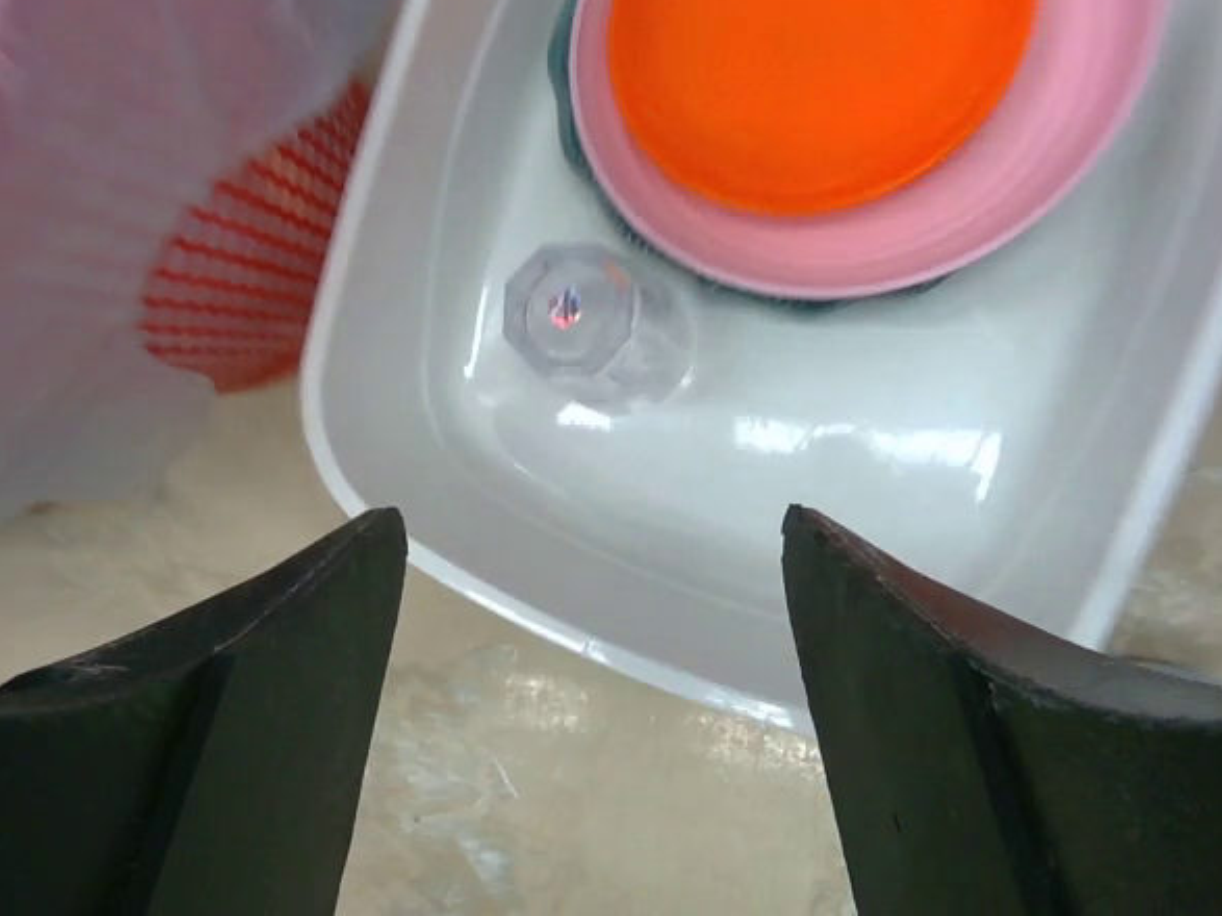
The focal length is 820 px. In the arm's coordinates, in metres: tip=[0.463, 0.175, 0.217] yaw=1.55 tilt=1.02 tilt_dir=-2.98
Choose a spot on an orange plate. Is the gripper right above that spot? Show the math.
Orange plate: pixel (804, 61)
Where the gripper would land: (735, 527)
Offset right in the picture ≈ 0.035 m
Offset up in the picture ≈ 0.169 m
Picture right, in the arm's axes = (cos(yaw), sin(yaw)) = (cos(1.55), sin(1.55)) = (0.021, 1.000)
Picture up, in the arm's axes = (-sin(yaw), cos(yaw)) = (-1.000, 0.021)
Move = offset right × picture right + offset up × picture up = 0.035 × (0.021, 1.000) + 0.169 × (-1.000, 0.021) = (-0.168, 0.039) m
Goal = tip + move = (0.463, 0.175) + (-0.168, 0.039) = (0.295, 0.214) m
Length of the move = √((-0.168)² + 0.039²) = 0.172 m
Lined up (within 0.02 m)? 0.172 ≥ 0.02, so no
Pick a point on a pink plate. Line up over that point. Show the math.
Pink plate: pixel (1091, 53)
Where the gripper would land: (735, 527)
Offset right in the picture ≈ 0.127 m
Offset up in the picture ≈ 0.153 m
Picture right, in the arm's axes = (cos(yaw), sin(yaw)) = (cos(1.55), sin(1.55)) = (0.021, 1.000)
Picture up, in the arm's axes = (-sin(yaw), cos(yaw)) = (-1.000, 0.021)
Move = offset right × picture right + offset up × picture up = 0.127 × (0.021, 1.000) + 0.153 × (-1.000, 0.021) = (-0.150, 0.130) m
Goal = tip + move = (0.463, 0.175) + (-0.150, 0.130) = (0.313, 0.305) m
Length of the move = √((-0.150)² + 0.130²) = 0.198 m
Lined up before moving (within 0.02 m)? 0.198 ≥ 0.02, so no
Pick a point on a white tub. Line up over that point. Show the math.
White tub: pixel (1000, 425)
Where the gripper would land: (735, 527)
Offset right in the picture ≈ 0.099 m
Offset up in the picture ≈ 0.037 m
Picture right, in the arm's axes = (cos(yaw), sin(yaw)) = (cos(1.55), sin(1.55)) = (0.021, 1.000)
Picture up, in the arm's axes = (-sin(yaw), cos(yaw)) = (-1.000, 0.021)
Move = offset right × picture right + offset up × picture up = 0.099 × (0.021, 1.000) + 0.037 × (-1.000, 0.021) = (-0.035, 0.100) m
Goal = tip + move = (0.463, 0.175) + (-0.035, 0.100) = (0.428, 0.275) m
Length of the move = √((-0.035)² + 0.100²) = 0.106 m
Lined up before moving (within 0.02 m)? 0.106 ≥ 0.02, so no
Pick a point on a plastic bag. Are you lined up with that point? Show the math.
Plastic bag: pixel (107, 61)
Where the gripper would land: (735, 527)
Offset right in the picture ≈ -0.111 m
Offset up in the picture ≈ 0.105 m
Picture right, in the arm's axes = (cos(yaw), sin(yaw)) = (cos(1.55), sin(1.55)) = (0.021, 1.000)
Picture up, in the arm's axes = (-sin(yaw), cos(yaw)) = (-1.000, 0.021)
Move = offset right × picture right + offset up × picture up = -0.111 × (0.021, 1.000) + 0.105 × (-1.000, 0.021) = (-0.107, -0.109) m
Goal = tip + move = (0.463, 0.175) + (-0.107, -0.109) = (0.356, 0.066) m
Length of the move = √((-0.107)² + (-0.109)²) = 0.153 m
Lined up (within 0.02 m)? 0.153 ≥ 0.02, so no
